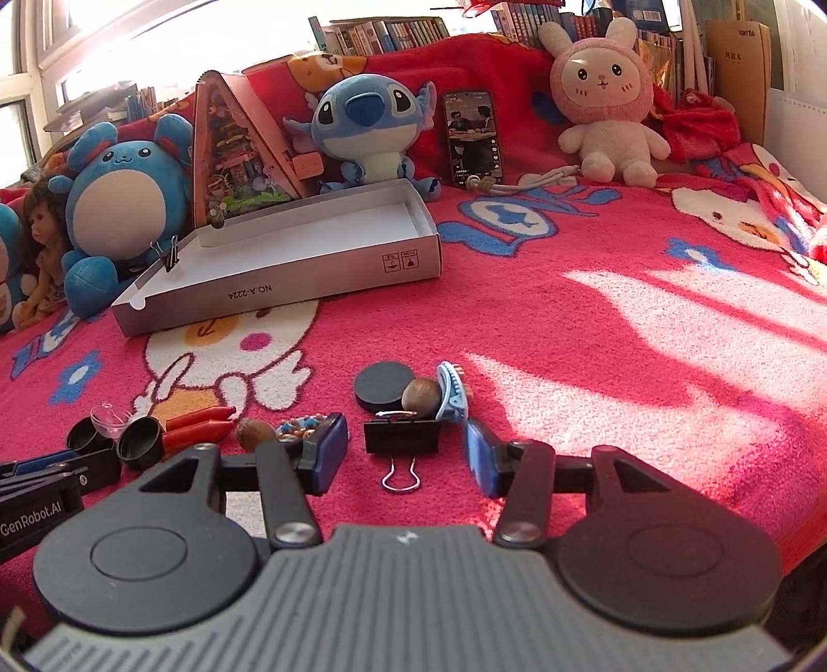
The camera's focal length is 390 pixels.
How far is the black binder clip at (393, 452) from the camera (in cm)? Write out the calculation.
Physical size ≈ 3.2 cm
Edge pixels: (367, 452), (436, 452)
Apparent size = 436 - 367 = 69 px
Depth = focal length × physical size / apparent size = 390 × 3.2 / 69 = 18.1 cm
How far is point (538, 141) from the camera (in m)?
0.547
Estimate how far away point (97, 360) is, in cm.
27.7
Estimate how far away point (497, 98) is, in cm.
52.1
